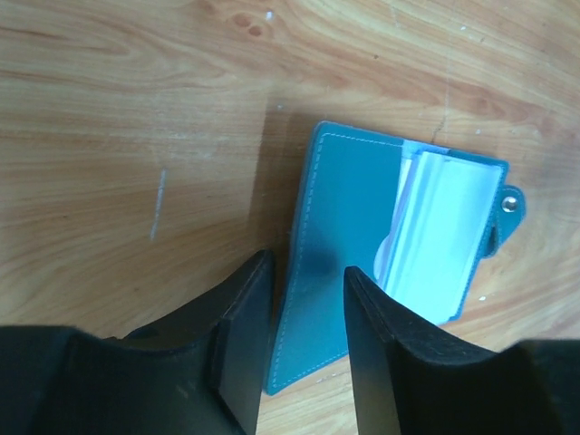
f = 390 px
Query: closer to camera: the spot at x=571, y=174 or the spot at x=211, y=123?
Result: spot at x=211, y=123
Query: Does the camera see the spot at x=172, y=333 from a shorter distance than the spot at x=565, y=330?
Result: yes
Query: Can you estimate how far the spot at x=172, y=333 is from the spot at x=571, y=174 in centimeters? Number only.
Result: 34.1
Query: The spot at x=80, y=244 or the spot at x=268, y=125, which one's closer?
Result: spot at x=80, y=244
